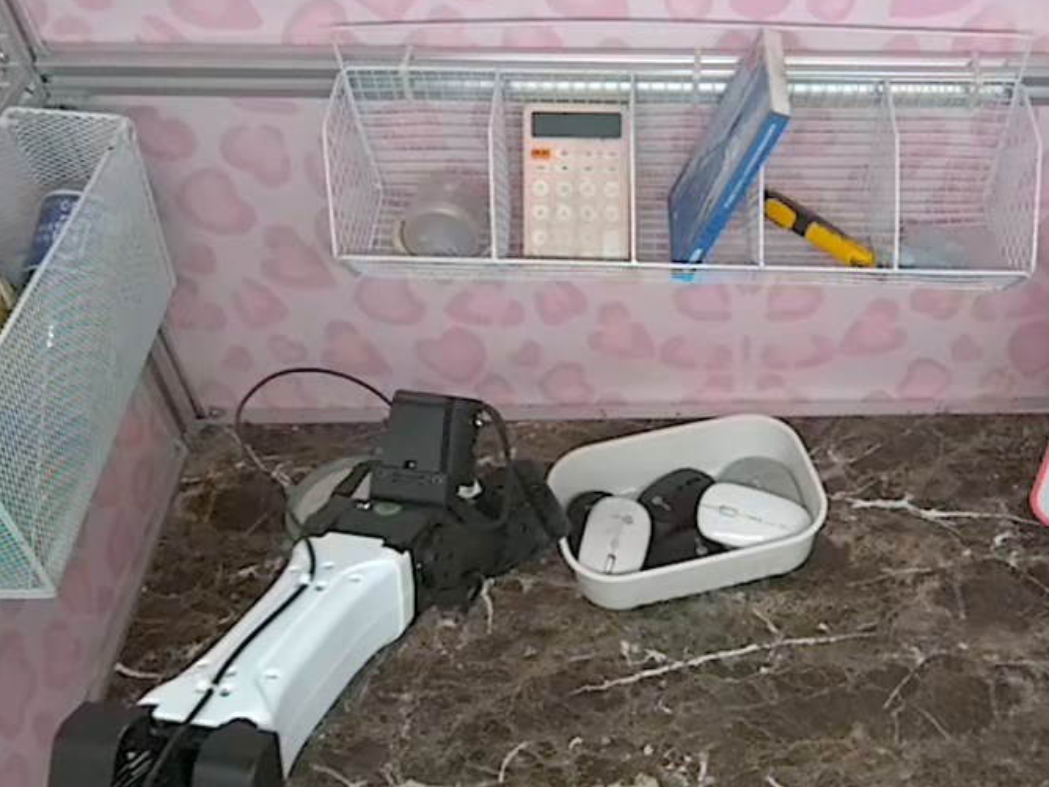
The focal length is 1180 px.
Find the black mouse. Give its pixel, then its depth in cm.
(671, 500), 111.4 cm
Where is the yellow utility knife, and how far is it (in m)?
(815, 231), 0.996 m
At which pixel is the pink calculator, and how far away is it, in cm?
(575, 153), 96.2 cm
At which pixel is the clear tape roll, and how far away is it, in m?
(432, 228), 0.996 m
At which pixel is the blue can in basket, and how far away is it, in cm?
(55, 206), 89.5 cm
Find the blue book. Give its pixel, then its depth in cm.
(732, 150), 90.7 cm
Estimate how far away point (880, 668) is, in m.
1.035
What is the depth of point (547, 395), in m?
1.274
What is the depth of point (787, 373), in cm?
124.3
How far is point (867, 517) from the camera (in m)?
1.144
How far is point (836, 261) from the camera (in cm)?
99.6
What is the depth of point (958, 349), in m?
1.220
